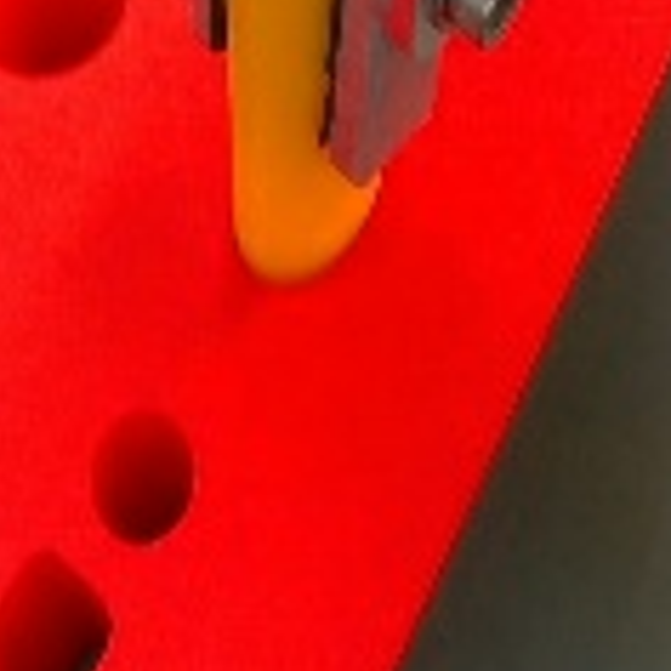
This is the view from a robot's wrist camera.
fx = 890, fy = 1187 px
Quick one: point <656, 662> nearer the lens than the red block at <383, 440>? no
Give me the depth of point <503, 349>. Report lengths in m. Point <503, 349> is at a depth of 0.165 m.
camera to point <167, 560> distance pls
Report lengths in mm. Along the camera's viewing axis, point <167, 560> is 147 mm out.
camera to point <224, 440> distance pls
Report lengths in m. Point <224, 440> has a depth from the camera of 0.155 m.
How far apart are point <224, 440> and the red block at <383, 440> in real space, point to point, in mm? The estimated distance from the red block at <383, 440> to point <224, 440> is 27 mm.
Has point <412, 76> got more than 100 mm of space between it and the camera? yes
